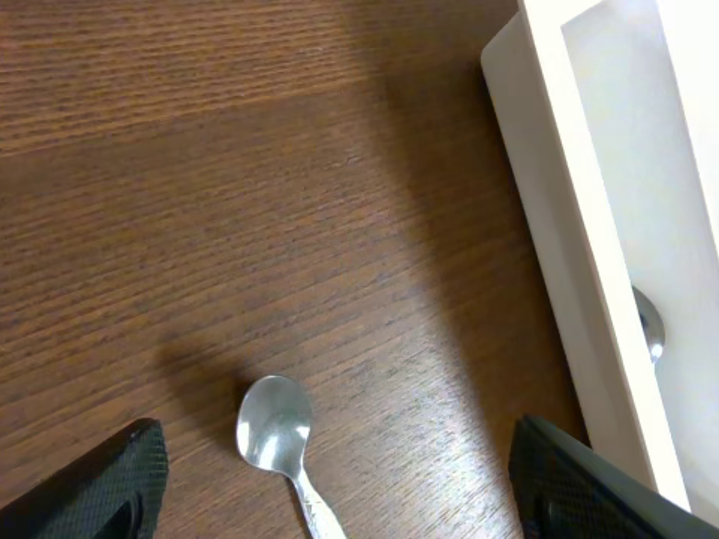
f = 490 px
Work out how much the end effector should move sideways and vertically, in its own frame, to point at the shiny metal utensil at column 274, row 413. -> Left by 22 mm, down by 46 mm
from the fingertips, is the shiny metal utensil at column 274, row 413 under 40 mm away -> No
